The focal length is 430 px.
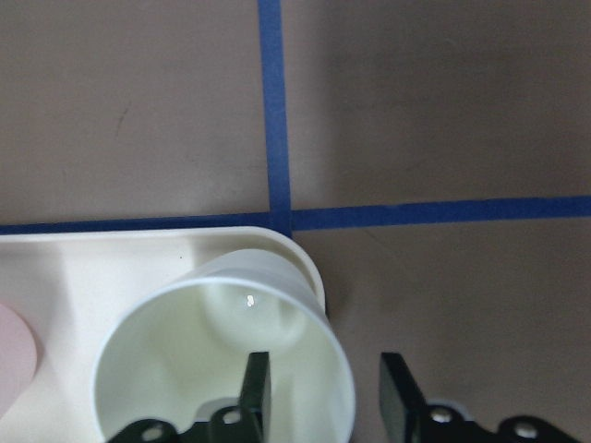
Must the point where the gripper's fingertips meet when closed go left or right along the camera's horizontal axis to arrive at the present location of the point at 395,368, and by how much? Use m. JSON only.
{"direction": "right", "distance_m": 0.020}

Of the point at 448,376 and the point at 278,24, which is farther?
the point at 448,376

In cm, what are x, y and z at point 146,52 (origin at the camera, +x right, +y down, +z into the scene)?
(-6.7, -7.6, 18.9)

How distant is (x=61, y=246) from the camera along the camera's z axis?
0.203 metres

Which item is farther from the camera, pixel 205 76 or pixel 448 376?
pixel 448 376

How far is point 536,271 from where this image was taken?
20.5cm

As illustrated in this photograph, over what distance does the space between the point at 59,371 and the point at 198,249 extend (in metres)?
0.096

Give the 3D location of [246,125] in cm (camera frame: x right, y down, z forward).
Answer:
(-2.3, -4.5, 19.5)

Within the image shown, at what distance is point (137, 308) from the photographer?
133 mm

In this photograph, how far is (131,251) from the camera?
0.666 feet

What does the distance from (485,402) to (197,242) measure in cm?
16.5

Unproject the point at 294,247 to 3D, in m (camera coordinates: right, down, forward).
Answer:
(-0.002, 0.011, 0.196)

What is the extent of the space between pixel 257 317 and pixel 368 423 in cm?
8.1

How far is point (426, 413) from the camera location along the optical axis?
0.370 feet

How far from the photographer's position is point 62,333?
211mm

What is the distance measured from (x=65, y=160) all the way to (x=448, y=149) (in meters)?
0.176

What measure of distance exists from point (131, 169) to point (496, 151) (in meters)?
0.168

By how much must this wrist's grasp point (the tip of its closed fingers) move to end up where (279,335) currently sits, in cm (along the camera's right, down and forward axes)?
(-2.1, -0.2, 4.9)

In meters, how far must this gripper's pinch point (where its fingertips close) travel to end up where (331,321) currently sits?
0.051

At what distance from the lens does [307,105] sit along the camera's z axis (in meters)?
0.193

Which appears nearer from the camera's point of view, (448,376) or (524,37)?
(524,37)

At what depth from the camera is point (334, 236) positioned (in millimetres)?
203

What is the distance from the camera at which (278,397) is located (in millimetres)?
189

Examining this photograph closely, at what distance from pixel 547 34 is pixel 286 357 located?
0.188 m

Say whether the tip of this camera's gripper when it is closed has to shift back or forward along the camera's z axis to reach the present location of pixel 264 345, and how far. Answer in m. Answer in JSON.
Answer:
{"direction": "forward", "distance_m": 0.050}
